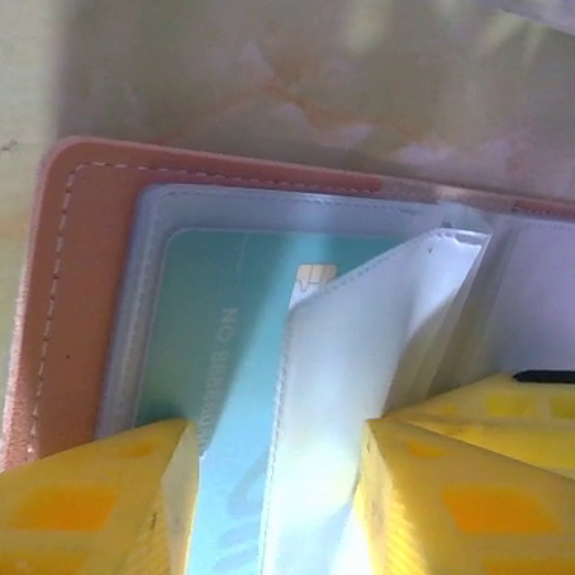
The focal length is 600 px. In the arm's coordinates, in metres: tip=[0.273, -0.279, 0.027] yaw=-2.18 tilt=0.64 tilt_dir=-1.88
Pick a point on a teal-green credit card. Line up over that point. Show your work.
Teal-green credit card: pixel (219, 317)
Going straight down, the gripper lands at: (253, 390)
Gap right in the image ~ -0.006 m
Gap up in the image ~ 0.016 m
Image right, in the arm's axes = (cos(yaw), sin(yaw)) = (cos(-2.18), sin(-2.18)) = (-0.572, -0.820)
Image up, in the arm's axes = (-sin(yaw), cos(yaw)) = (0.820, -0.572)
Move = gap right * image right + gap up * image up = -0.006 * (-0.572, -0.820) + 0.016 * (0.820, -0.572) = (0.017, -0.004) m
Target = tip + move = (0.273, -0.279) + (0.017, -0.004) = (0.290, -0.283) m
Length of the move = sqrt(0.017**2 + (-0.004)**2) = 0.017 m
Lined up to begin with (within 0.02 m)? 0.017 < 0.02, so yes
